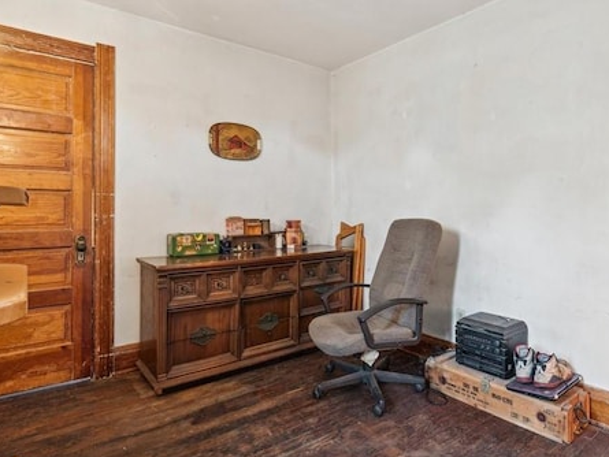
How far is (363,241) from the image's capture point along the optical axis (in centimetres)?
365

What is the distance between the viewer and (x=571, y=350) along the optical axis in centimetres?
224

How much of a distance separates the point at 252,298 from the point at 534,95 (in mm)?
2329

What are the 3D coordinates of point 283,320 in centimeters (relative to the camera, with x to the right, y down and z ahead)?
(-14, 71, 320)

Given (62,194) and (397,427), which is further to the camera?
(62,194)

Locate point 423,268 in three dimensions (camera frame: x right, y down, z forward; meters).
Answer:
(0.77, 0.26, 2.53)

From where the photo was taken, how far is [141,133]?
3.07 m

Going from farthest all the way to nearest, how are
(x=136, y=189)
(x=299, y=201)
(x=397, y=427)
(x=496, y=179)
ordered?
(x=299, y=201) → (x=136, y=189) → (x=496, y=179) → (x=397, y=427)

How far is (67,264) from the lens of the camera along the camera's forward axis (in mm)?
2896

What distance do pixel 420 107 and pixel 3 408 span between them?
3371mm

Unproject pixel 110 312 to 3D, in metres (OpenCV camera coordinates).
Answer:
(-1.34, 0.58, 2.99)

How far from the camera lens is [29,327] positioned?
278 centimetres

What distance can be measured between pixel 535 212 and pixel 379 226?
140 centimetres

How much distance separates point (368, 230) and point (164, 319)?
6.04ft

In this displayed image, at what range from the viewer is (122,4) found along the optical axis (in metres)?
2.87

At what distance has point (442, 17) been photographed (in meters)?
2.81

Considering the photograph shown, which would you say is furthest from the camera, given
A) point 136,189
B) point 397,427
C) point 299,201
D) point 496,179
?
point 299,201

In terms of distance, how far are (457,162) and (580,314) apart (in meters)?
1.26

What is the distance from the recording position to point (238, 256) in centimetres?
312

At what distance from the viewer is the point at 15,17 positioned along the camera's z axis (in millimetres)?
2672

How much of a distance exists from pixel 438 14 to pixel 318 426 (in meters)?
2.80

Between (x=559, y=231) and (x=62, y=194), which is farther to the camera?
(x=62, y=194)
